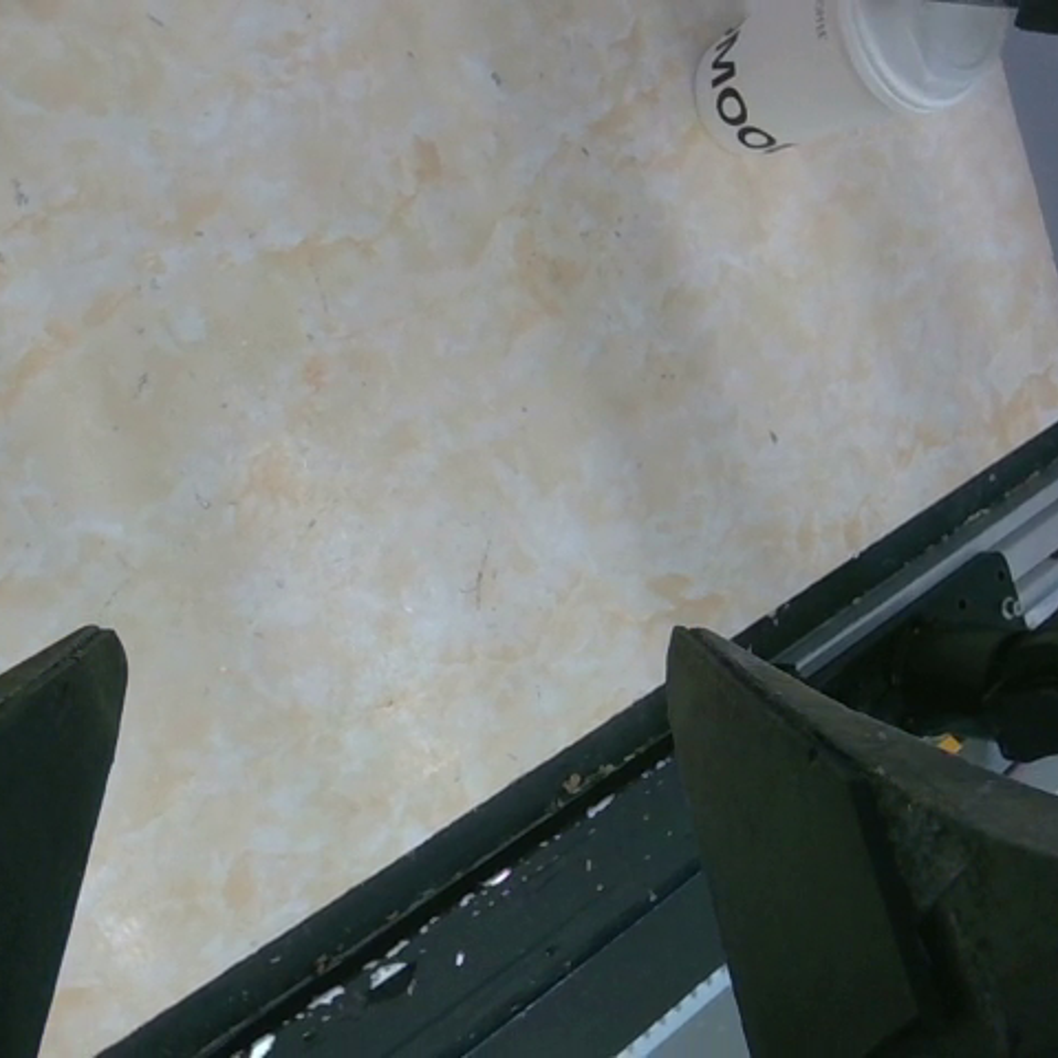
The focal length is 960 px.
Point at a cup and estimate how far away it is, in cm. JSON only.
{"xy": [827, 65], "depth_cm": 41.8}
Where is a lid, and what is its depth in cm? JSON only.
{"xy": [944, 65], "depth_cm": 39.9}
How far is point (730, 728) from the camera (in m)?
0.12
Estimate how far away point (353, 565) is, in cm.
41.2
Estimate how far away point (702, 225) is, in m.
0.49
